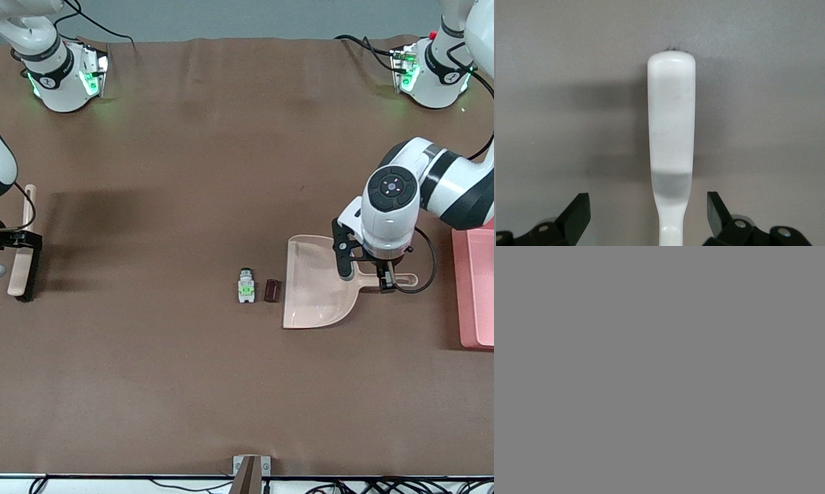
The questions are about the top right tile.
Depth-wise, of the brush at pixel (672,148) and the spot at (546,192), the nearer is the brush at pixel (672,148).
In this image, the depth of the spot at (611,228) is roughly 26.1 centimeters.
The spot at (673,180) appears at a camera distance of 17.6 centimeters.
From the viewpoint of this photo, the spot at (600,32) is 19.4 centimeters away.
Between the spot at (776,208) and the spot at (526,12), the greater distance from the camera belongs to the spot at (776,208).
